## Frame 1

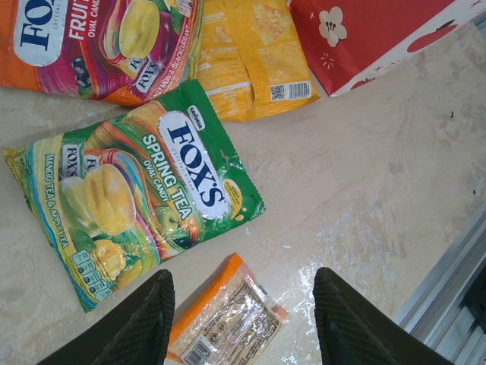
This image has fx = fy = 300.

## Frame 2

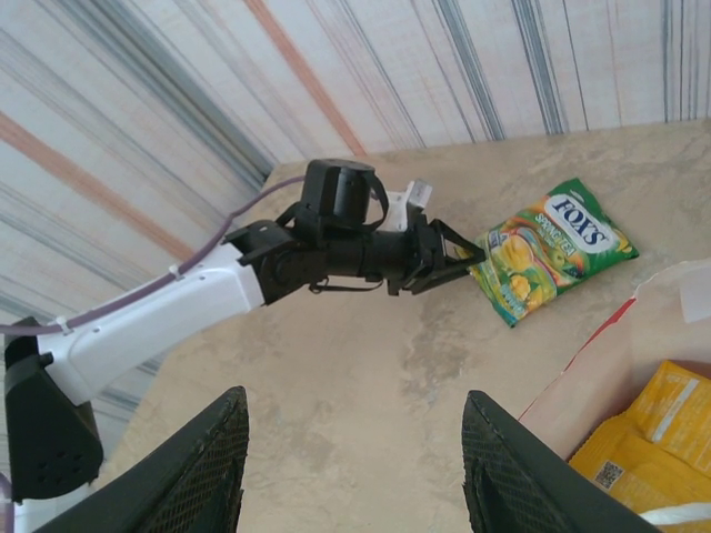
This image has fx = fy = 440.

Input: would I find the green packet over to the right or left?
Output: right
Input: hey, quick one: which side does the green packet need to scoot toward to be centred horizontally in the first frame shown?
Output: right
